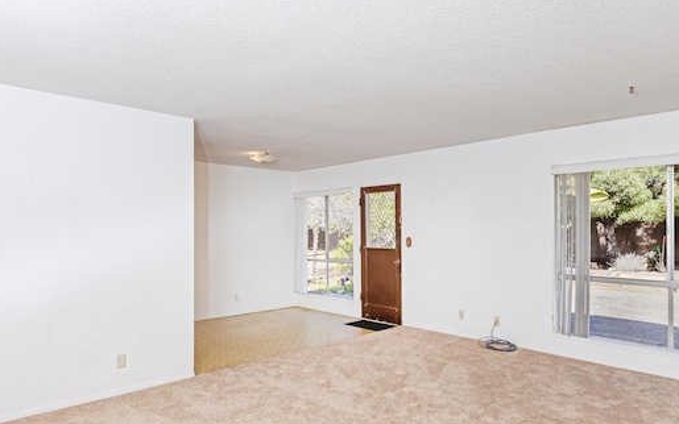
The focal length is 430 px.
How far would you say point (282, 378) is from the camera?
3.81 m

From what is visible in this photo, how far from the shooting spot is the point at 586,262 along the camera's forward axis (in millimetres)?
4220

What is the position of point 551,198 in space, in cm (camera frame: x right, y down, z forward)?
(225, -14, 443)

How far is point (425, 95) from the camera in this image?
3.32 metres

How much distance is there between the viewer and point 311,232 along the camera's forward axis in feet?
24.6

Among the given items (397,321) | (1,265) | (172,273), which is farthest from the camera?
(397,321)

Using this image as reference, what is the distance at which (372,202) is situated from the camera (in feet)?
21.1

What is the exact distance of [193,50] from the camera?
253 centimetres

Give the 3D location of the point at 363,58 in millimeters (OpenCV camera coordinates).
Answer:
(147, -916, 2604)

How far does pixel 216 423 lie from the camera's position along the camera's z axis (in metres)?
2.94

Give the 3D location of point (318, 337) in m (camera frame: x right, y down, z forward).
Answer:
(-0.25, 1.56, 5.27)

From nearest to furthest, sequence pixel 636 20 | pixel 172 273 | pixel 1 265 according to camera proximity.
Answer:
pixel 636 20, pixel 1 265, pixel 172 273

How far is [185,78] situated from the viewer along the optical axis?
299 cm

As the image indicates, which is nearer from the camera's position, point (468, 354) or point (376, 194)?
point (468, 354)

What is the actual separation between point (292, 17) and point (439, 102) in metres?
1.73

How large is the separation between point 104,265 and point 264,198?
149 inches

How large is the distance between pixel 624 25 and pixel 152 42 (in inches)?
96.6

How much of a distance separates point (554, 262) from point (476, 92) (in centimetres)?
221

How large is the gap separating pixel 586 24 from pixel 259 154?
14.3ft

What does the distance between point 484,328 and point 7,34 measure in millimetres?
4849

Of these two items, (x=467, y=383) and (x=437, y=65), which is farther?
(x=467, y=383)

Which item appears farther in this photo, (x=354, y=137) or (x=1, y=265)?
(x=354, y=137)

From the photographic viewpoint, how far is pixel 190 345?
3.96 meters
